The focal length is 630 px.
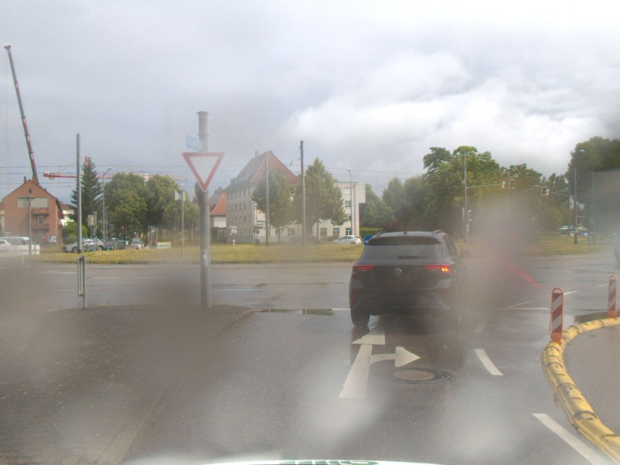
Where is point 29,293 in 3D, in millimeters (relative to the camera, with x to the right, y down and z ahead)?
(-8036, 1655, 17728)

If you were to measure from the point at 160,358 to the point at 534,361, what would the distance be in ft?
15.9

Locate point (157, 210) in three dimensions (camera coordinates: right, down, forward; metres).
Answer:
(-2.88, -0.40, 11.81)

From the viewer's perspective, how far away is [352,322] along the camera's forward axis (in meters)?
9.86

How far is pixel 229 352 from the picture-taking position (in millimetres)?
8231

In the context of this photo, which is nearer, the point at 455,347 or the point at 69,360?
the point at 69,360

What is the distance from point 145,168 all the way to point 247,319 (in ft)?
10.9

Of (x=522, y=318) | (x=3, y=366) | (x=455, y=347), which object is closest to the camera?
(x=3, y=366)

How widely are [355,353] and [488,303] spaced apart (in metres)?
2.15

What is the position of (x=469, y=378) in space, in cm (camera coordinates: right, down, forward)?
(230, 200, 910)

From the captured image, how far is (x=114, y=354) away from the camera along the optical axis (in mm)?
7328

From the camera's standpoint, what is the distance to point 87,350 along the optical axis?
7.68 metres

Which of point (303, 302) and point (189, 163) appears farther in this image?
point (189, 163)

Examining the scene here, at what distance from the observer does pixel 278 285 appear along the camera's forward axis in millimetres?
17984

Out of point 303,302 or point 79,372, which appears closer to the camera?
point 79,372

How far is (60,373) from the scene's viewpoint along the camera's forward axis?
257 inches

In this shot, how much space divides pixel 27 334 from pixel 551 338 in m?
7.48

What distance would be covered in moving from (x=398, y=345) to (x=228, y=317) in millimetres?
3267

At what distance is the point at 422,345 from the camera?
9480 mm

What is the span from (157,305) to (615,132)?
884cm

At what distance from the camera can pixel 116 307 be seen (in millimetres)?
12634

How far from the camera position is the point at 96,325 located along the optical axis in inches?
389

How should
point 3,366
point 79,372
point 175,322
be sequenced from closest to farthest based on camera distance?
point 79,372, point 3,366, point 175,322
